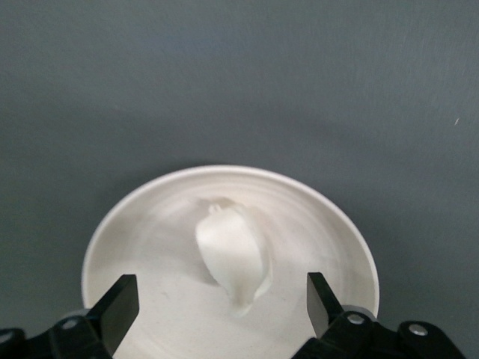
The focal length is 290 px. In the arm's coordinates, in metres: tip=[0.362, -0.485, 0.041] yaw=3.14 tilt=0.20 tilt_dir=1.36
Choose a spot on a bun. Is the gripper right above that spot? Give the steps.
Bun: pixel (233, 258)
Going straight down, the gripper lands at: (228, 259)
Gap right in the picture: about 0.003 m
Gap up in the picture: about 0.001 m
Picture right, in the arm's axes = (cos(yaw), sin(yaw)) = (cos(3.14), sin(3.14)) = (-1.000, 0.002)
Picture up, in the arm's axes = (-sin(yaw), cos(yaw)) = (-0.002, -1.000)
Move = gap right * picture right + gap up * picture up = 0.003 * (-1.000, 0.002) + 0.001 * (-0.002, -1.000) = (-0.003, -0.001) m
New position = tip + move = (0.362, -0.485) + (-0.003, -0.001) = (0.359, -0.486) m
Distance to move = sqrt((-0.003)^2 + (-0.001)^2) = 0.003 m
Lined up (within 0.02 m)? 0.003 < 0.02, so yes
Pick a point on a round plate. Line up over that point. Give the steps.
Round plate: pixel (150, 217)
Going straight down, the gripper lands at: (228, 259)
Gap right in the picture: about -0.050 m
Gap up in the picture: about 0.032 m
Picture right, in the arm's axes = (cos(yaw), sin(yaw)) = (cos(3.14), sin(3.14)) = (-1.000, 0.002)
Picture up, in the arm's axes = (-sin(yaw), cos(yaw)) = (-0.002, -1.000)
Move = gap right * picture right + gap up * picture up = -0.050 * (-1.000, 0.002) + 0.032 * (-0.002, -1.000) = (0.050, -0.032) m
New position = tip + move = (0.362, -0.485) + (0.050, -0.032) = (0.412, -0.517) m
Distance to move = sqrt(0.050^2 + (-0.032)^2) = 0.059 m
Lined up before moving (within 0.02 m)? 0.059 >= 0.02, so no
